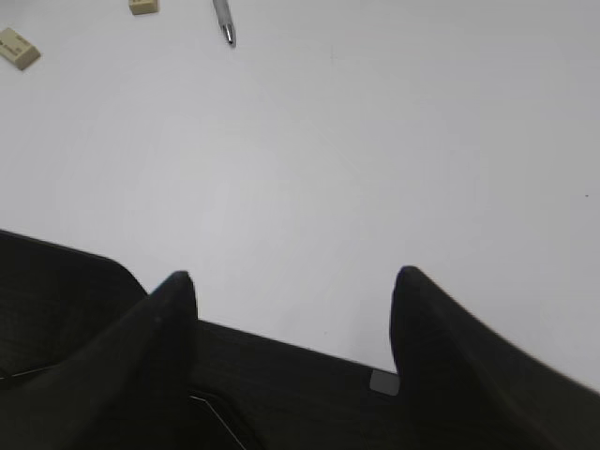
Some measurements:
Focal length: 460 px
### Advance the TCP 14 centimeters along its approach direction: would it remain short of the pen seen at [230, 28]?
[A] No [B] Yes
B

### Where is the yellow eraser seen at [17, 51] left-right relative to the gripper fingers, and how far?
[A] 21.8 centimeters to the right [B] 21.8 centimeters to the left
B

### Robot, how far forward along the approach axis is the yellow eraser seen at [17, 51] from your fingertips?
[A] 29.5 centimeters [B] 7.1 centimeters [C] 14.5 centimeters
A

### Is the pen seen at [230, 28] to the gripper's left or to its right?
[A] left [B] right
A

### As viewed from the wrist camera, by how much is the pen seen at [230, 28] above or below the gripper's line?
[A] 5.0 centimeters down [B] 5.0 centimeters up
B

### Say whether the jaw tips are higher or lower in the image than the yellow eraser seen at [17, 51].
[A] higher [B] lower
B

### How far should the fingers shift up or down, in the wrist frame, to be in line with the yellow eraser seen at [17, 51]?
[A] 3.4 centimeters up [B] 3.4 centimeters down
A

